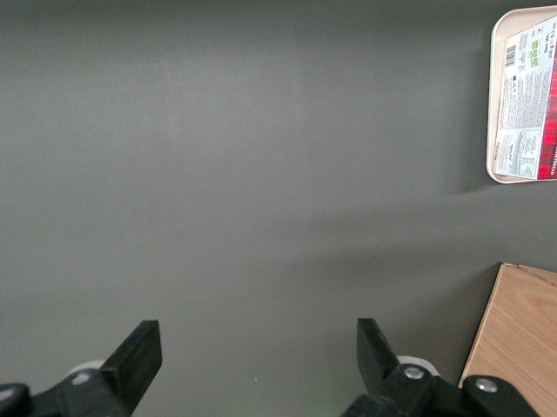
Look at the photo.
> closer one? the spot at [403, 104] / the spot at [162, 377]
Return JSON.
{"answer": "spot at [403, 104]"}
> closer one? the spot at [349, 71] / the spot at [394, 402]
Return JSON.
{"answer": "spot at [394, 402]"}
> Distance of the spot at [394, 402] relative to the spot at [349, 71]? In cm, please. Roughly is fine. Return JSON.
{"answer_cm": 52}
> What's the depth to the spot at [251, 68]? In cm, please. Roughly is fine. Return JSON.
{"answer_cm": 53}
